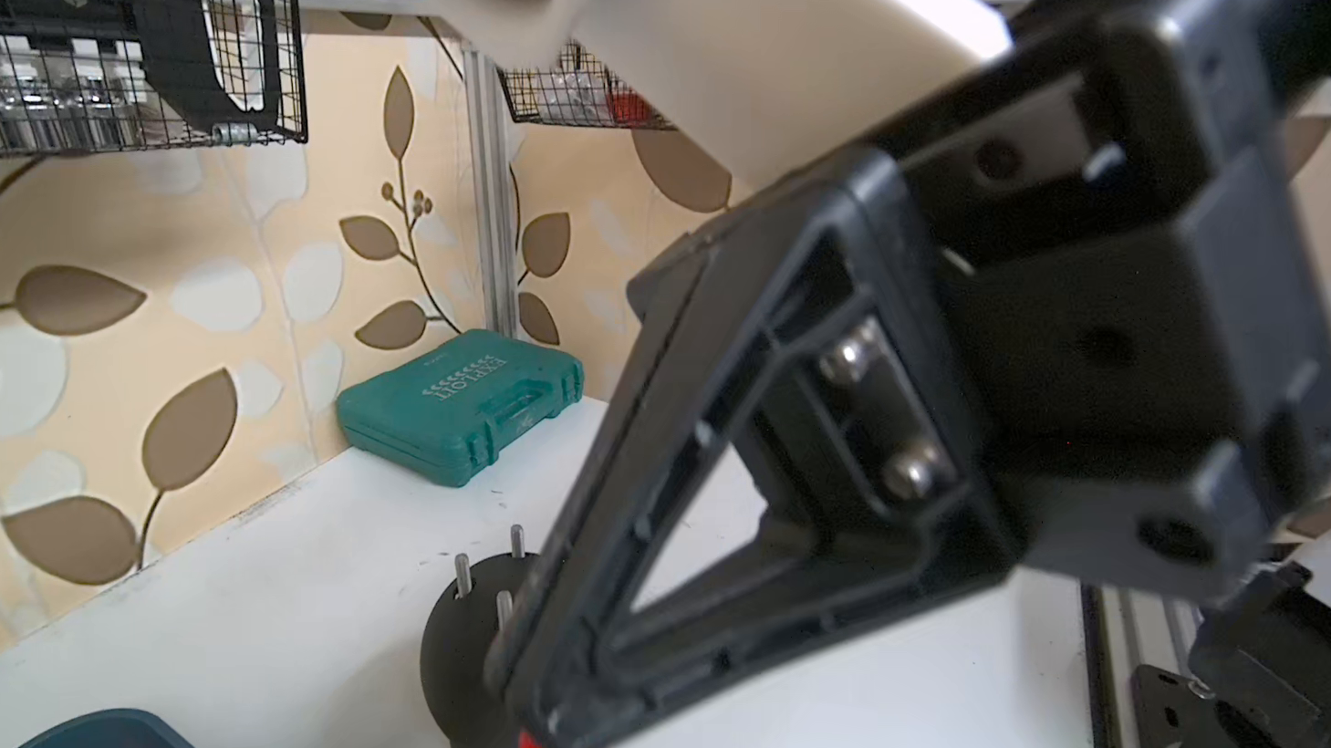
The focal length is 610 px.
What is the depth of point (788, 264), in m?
0.092
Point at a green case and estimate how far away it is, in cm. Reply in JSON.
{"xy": [436, 414], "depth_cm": 64.9}
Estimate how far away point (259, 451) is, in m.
0.631
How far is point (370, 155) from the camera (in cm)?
66.1
